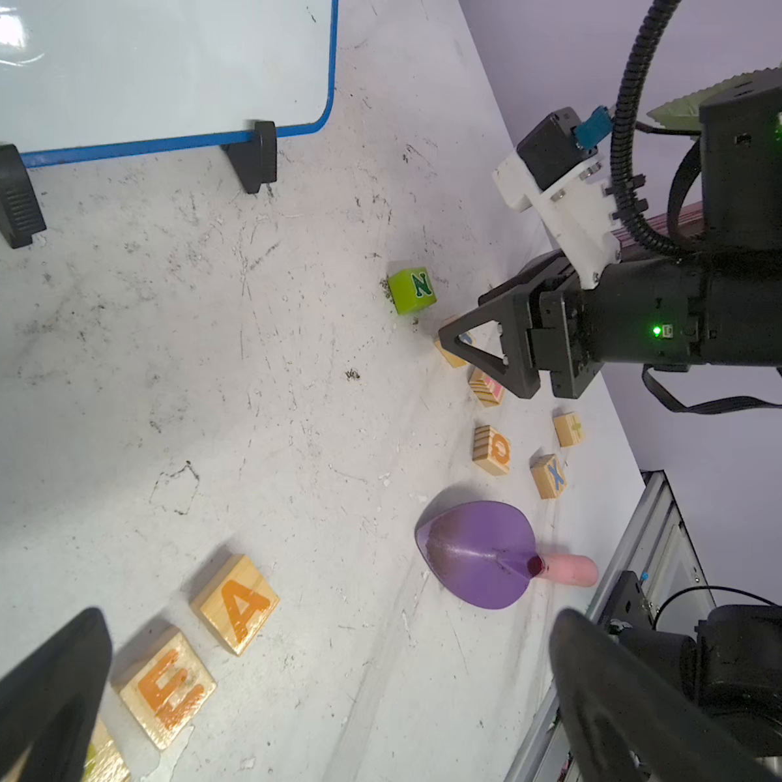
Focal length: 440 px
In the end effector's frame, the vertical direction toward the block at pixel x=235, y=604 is down.
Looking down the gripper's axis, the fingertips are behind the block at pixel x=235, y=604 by 8 cm.
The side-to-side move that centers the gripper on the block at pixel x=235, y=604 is 5 cm to the left.
